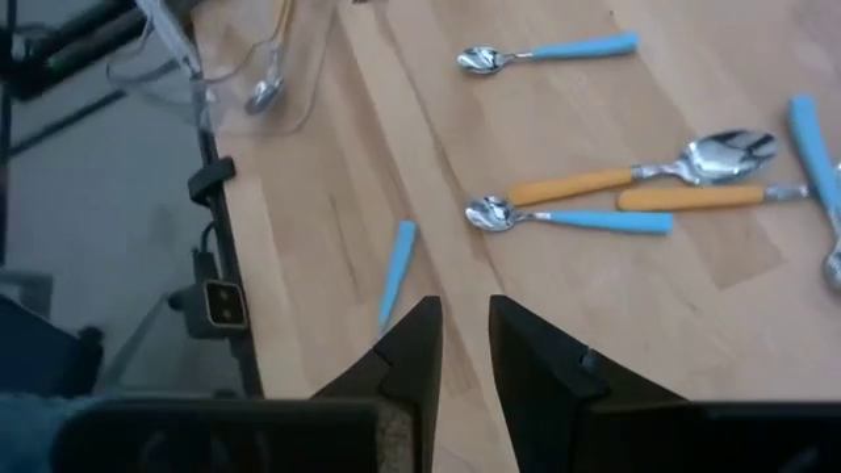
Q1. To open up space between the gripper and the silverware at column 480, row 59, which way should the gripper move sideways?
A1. Left.

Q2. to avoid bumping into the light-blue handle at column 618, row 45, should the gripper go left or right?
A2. Left.

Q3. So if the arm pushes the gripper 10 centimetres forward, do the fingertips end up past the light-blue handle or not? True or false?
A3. False.

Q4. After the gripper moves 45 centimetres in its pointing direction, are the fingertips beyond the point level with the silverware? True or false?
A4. True.

